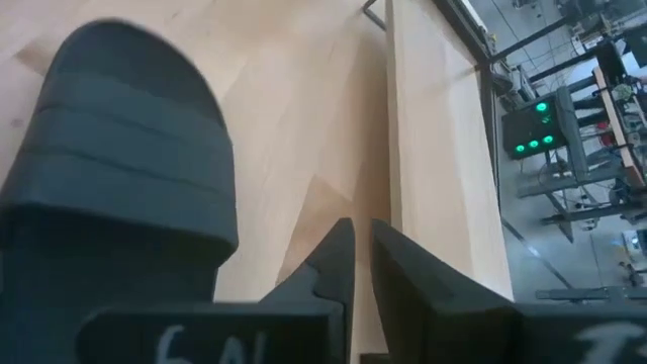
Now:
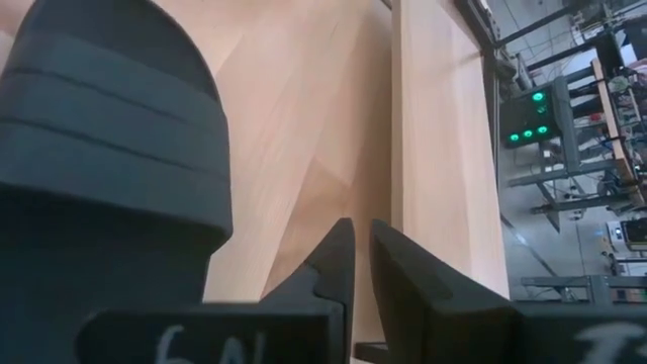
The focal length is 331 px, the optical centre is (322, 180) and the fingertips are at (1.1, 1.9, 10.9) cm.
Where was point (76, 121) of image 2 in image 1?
[98, 148]
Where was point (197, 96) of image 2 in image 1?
[204, 122]
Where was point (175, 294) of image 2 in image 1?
[181, 300]
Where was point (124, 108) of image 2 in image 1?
[140, 135]
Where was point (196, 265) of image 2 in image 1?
[204, 277]
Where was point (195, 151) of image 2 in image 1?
[203, 171]
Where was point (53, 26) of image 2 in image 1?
[78, 67]
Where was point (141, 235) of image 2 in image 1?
[154, 248]
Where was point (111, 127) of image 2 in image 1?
[129, 152]
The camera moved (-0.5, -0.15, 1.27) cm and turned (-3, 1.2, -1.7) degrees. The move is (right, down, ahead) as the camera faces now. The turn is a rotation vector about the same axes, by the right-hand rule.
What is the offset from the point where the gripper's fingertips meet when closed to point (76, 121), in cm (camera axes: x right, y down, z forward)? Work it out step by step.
Same point in image 1: (98, 148)
Lens distortion: small
Without the rotation = (98, 148) rotated by (3, -1.2, 1.7) degrees = (87, 123)
Parallax in x = 87 - 76 = 11 px
Pixels from centre = 87 - 322 = -235 px
Depth = (focal length · move right - pixels from centre · move ahead) / parallax = (331 · (-0.5) - (-235) · 1.27) / 11 = (-165.5 - (-298.45)) / 11 = 132.95 / 11 = 12.1 cm
Right of the camera ≈ -9.2 cm
Down from the camera ≈ -2.2 cm
Offset = (right, down, depth) - fingertips = (-9.2, -2.2, 12.1) - (1.1, 1.9, 10.9) = (-10.3, -4.1, 1.2) cm
Between the fingers? no
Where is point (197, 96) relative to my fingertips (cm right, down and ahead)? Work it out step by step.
Same point in image 1: (204, 122)
Lens distortion: small
Without the rotation = (204, 122) rotated by (3, -1.2, 1.7) degrees = (197, 100)
Parallax in y = 100 - 96 = 4 px, too small to triangulate
Depth ≈ 15.6 cm
Right of the camera = (x - centre x) · depth / focal length = (197 - 322) · 15.6 / 331 = -5.9 cm
Down from the camera = (y - centre y) · depth / focal length = (96 - 180) · 15.6 / 331 = -4.0 cm
Offset = (right, down, depth) - fingertips = (-5.9, -4.0, 15.6) - (1.1, 1.9, 10.9) = (-7.0, -5.9, 4.7) cm
Between the fingers? no
